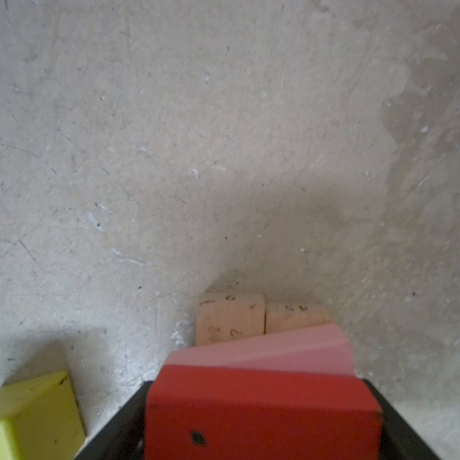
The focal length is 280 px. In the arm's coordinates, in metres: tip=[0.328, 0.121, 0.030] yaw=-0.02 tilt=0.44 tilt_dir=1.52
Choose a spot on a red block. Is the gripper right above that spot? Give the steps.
Red block: at (262, 424)
Where the gripper would land: (251, 398)
Error right in the image ≈ 0.003 m
Error up in the image ≈ 0.008 m (as if seen from straight overhead; perspective puts the point's pixel below the landing spot)
Image right, in the arm's axes = (cos(yaw), sin(yaw)) = (cos(-0.02), sin(-0.02)) = (1.000, -0.020)
Image up, in the arm's axes = (-sin(yaw), cos(yaw)) = (0.020, 1.000)
Move = error right * image right + error up * image up = 0.003 * (1.000, -0.020) + 0.008 * (0.020, 1.000) = (0.003, 0.008) m
Goal = tip + move = (0.328, 0.121) + (0.003, 0.008) = (0.331, 0.129) m
Distance to move = sqrt(0.003^2 + 0.008^2) = 0.009 m
Lined up (within 0.02 m)? 0.009 < 0.02, so yes
